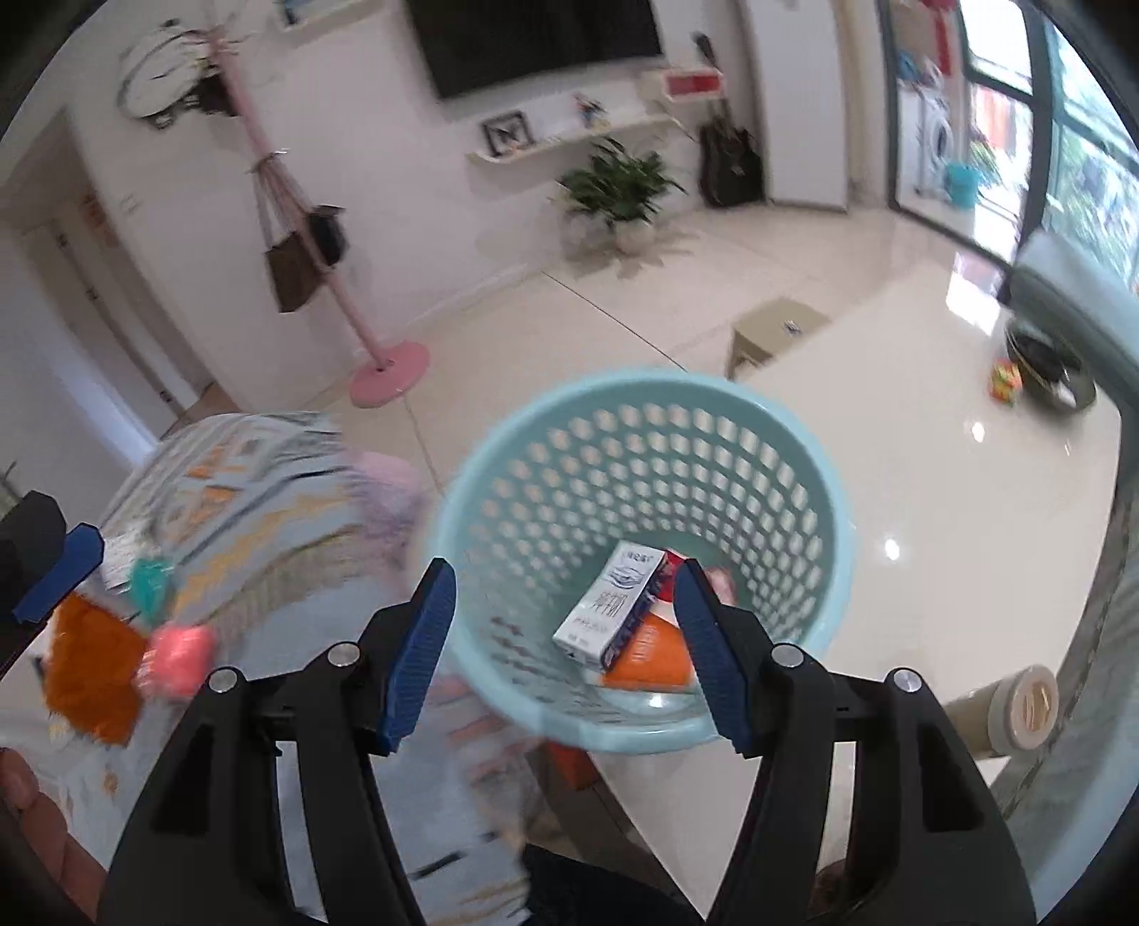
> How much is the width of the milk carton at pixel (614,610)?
The width across the milk carton at pixel (614,610) works out to 61 millimetres.
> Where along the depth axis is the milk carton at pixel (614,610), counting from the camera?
In camera coordinates, the milk carton at pixel (614,610) has a depth of 396 millimetres.
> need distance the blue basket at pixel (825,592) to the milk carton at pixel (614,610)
The distance of the blue basket at pixel (825,592) from the milk carton at pixel (614,610) is about 231 millimetres.
